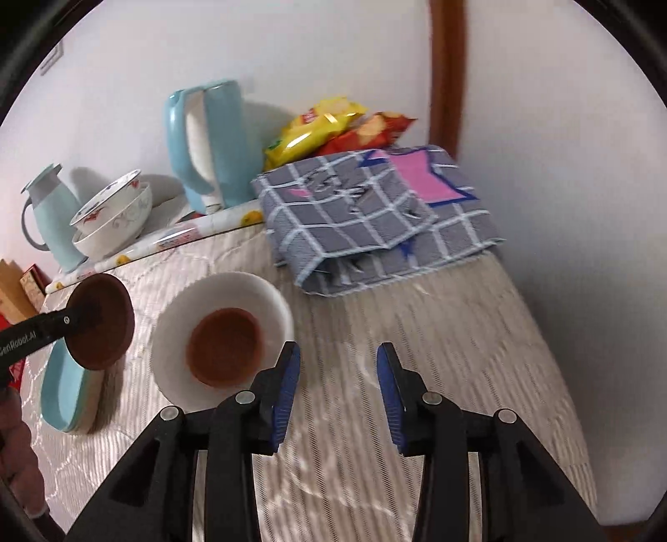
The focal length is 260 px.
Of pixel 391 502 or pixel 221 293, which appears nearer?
pixel 391 502

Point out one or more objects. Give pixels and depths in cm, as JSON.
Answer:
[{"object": "striped quilted bed cover", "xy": [416, 334], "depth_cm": 22.5}, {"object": "small brown dish", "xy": [225, 350], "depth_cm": 19.2}, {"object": "round white ceramic bowl", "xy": [254, 292], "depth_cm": 20.3}]

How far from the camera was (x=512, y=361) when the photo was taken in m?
0.20

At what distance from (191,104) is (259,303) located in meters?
0.26

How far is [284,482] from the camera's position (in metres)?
0.15

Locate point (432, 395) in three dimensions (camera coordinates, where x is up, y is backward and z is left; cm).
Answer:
(-3.7, -7.7, -3.1)

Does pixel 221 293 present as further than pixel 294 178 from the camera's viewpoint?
No

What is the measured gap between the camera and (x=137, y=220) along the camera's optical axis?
1.077ft

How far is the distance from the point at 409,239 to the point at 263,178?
19.1 cm

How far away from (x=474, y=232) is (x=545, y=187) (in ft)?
0.54

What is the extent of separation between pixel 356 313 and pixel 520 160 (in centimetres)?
35.0

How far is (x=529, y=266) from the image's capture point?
0.34 meters

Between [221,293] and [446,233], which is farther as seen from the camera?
[446,233]

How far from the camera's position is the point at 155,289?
28.1 cm

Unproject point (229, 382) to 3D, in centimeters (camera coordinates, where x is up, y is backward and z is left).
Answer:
(-7.5, -17.3, 8.3)

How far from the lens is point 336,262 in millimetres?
261

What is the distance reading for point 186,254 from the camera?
1.045 ft

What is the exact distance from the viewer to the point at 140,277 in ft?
0.98
